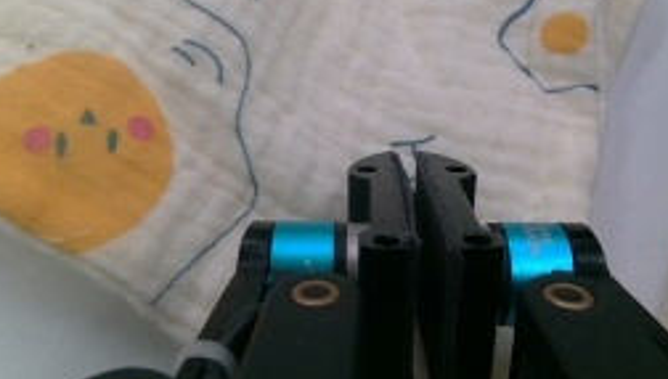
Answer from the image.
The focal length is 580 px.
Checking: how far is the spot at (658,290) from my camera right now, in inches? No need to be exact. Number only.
5

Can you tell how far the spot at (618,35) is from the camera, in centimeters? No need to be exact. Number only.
14

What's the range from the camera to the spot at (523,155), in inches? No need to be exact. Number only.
5

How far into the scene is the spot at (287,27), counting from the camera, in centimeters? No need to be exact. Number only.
14

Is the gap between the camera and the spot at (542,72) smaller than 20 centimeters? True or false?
True

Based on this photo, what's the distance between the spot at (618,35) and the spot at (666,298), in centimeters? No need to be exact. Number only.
7

